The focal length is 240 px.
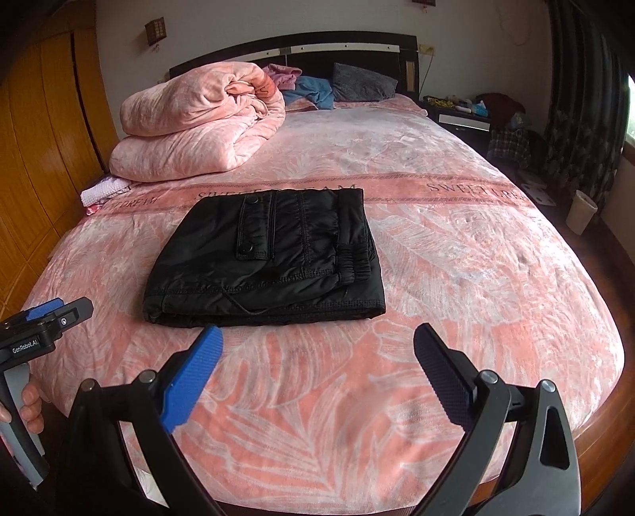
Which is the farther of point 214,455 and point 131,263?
point 131,263

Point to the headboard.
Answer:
[318, 48]

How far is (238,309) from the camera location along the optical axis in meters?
0.249

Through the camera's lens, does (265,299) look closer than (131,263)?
Yes

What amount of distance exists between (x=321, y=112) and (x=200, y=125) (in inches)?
31.23

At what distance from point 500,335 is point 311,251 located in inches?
11.17

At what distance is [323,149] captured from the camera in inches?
28.49

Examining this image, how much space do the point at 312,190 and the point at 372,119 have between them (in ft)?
2.946

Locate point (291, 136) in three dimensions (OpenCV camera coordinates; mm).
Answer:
(-109, -489, 865)

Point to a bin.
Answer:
(582,206)

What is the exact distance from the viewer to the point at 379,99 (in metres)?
1.246

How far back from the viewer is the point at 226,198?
368 mm

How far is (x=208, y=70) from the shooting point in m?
0.529

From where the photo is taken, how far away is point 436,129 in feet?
3.033

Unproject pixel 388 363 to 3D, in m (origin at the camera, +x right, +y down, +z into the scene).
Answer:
(0.080, 0.119, 0.255)

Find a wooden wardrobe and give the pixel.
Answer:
[40,139]

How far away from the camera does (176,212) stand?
0.536 metres

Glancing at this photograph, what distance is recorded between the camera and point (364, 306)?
27.3 centimetres

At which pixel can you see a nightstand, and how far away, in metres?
[460,115], 1.266 metres

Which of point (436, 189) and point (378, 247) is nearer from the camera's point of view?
point (378, 247)

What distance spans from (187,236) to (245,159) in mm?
496
